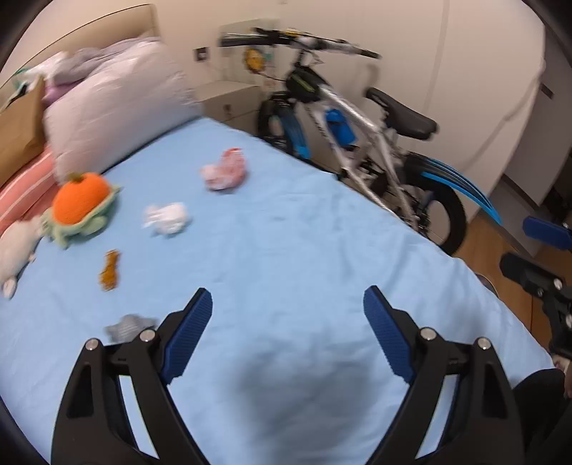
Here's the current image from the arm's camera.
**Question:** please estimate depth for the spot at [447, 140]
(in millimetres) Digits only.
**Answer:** 629

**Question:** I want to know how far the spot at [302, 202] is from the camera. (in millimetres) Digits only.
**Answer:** 374

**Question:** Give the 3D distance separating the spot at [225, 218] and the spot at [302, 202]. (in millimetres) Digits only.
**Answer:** 133

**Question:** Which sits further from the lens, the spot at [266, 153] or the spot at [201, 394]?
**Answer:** spot at [266, 153]

